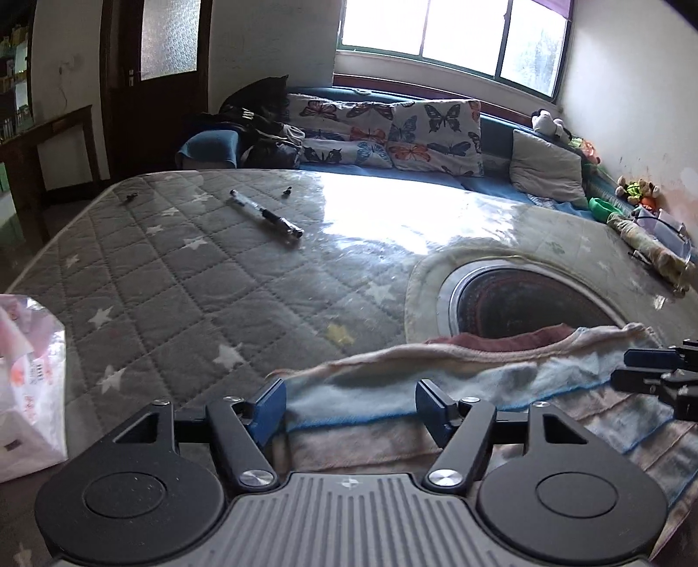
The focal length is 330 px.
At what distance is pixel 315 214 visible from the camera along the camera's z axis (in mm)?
365

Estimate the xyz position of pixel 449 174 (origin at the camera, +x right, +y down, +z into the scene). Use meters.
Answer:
(0.549, -0.744, 1.661)

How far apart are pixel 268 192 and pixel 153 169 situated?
2251 mm

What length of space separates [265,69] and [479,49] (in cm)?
186.3

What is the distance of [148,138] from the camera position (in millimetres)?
1802

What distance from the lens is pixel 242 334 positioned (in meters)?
0.220

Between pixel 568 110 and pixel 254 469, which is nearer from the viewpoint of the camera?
pixel 254 469

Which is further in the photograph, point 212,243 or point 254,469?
point 212,243

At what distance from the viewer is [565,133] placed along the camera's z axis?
172.3cm

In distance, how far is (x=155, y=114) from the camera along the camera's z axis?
170.2 centimetres

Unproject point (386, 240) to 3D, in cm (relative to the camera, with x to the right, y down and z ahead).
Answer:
(3.6, -7.0, 33.8)

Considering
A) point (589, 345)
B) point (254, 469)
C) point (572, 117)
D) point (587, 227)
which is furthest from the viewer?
point (572, 117)

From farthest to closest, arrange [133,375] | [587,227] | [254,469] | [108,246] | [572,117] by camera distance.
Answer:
[572,117] > [587,227] > [108,246] > [133,375] > [254,469]

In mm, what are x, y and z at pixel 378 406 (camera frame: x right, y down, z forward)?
(14, 53, 166)

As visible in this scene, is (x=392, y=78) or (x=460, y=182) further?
(x=392, y=78)

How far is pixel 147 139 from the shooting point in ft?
5.924

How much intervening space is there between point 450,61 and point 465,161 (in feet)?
4.288

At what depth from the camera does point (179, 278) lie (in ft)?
0.840

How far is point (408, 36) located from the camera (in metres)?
1.949

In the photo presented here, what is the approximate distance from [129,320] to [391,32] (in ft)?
9.411

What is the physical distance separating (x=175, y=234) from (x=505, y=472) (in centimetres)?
35.6

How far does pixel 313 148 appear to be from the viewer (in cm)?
146.7

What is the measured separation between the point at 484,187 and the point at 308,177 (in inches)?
57.78
